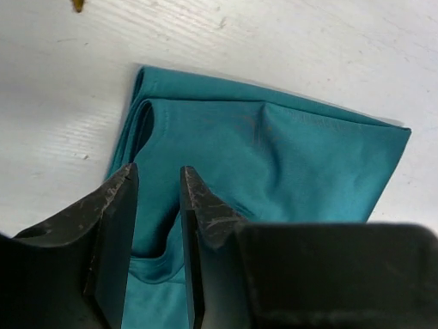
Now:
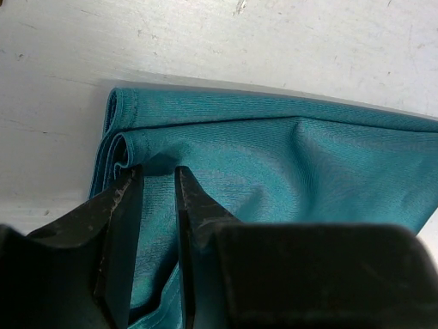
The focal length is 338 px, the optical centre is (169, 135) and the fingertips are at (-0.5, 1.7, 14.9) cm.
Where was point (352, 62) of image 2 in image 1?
[300, 69]
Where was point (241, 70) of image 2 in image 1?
[224, 66]
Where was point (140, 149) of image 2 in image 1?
[160, 113]
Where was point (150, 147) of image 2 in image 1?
[166, 113]
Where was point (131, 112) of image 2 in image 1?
[154, 84]
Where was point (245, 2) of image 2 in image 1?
[225, 22]
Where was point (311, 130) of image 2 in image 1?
[274, 113]
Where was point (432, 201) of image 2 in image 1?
[377, 185]
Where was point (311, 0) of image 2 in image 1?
[268, 24]
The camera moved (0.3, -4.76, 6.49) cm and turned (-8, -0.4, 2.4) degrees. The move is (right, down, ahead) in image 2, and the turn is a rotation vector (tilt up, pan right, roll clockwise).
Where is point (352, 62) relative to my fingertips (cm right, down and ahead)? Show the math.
Same point in image 1: (300, 69)
Lens distortion: small
With the camera's turn undone = (300, 69) rotated by (8, 0.4, -2.4) degrees = (304, 12)
Disparity in y = 12 - 62 = -50 px
Pixels from centre = 12 - 135 = -123 px
Depth = (focal length · move down - pixels from centre · move ahead) / disparity = (338 · (-4.76) - (-123) · 6.49) / (-50) = (-1608.88 - (-798.27)) / (-50) = -810.61 / (-50) = 16.2 cm
Right of the camera ≈ 8.9 cm
Down from the camera ≈ -3.6 cm
Offset = (right, down, depth) - fingertips = (8.9, -3.6, 16.2) - (-0.5, 1.7, 14.9) = (9.4, -5.3, 1.3) cm
Would closing now pinch that exact spot? no
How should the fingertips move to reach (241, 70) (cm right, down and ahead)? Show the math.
Same point in image 1: (224, 66)
Lens distortion: small
With the camera's turn undone = (224, 66) rotated by (8, 0.4, -2.4) degrees = (225, 13)
Disparity in y = 13 - 70 = -57 px
Pixels from centre = 13 - 135 = -122 px
Depth = (focal length · move down - pixels from centre · move ahead) / disparity = (338 · (-4.76) - (-122) · 6.49) / (-57) = (-1608.88 - (-791.78)) / (-57) = -817.1 / (-57) = 14.3 cm
Right of the camera = (x - centre x) · depth / focal length = (241 - 169) · 14.3 / 338 = 3.0 cm
Down from the camera = (y - centre y) · depth / focal length = (70 - 135) · 14.3 / 338 = -2.8 cm
Offset = (right, down, depth) - fingertips = (3.0, -2.8, 14.3) - (-0.5, 1.7, 14.9) = (3.5, -4.5, -0.6) cm
Would closing now pinch that exact spot? no
